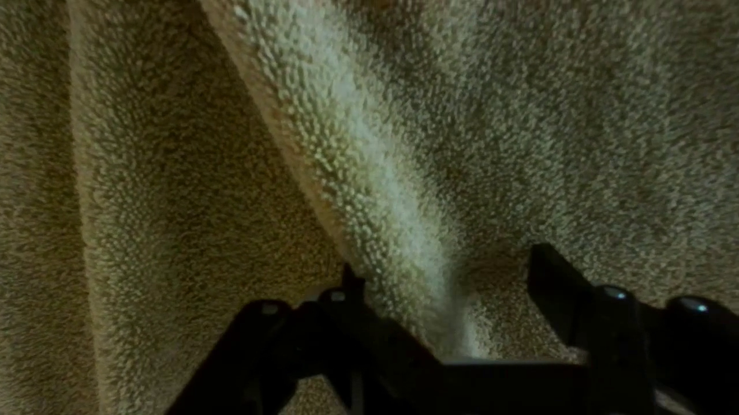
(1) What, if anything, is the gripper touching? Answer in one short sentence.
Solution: The gripper appears to be touching a fold of fuzzy fabric.
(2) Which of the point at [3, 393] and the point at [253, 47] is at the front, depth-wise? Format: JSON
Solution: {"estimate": "point at [253, 47]"}
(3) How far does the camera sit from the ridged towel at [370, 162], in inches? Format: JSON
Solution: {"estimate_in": 4.9}
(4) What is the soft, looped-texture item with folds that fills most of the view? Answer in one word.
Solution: Towel
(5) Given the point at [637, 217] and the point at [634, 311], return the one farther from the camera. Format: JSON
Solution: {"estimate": "point at [637, 217]"}
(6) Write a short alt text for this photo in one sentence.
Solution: Dark gripper fingers in front of folded, fuzzy tan fabric in dim light.
